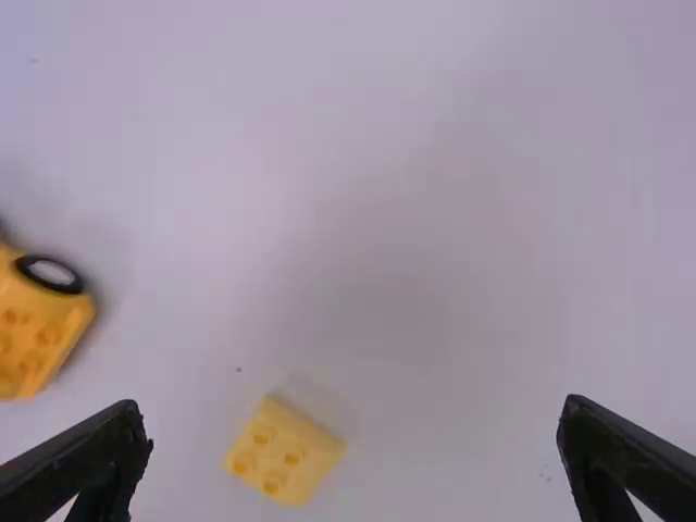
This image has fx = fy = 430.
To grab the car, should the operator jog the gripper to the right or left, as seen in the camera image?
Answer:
left
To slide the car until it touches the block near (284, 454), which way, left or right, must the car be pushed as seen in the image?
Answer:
right
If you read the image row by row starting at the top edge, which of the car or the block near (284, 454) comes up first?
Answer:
the car
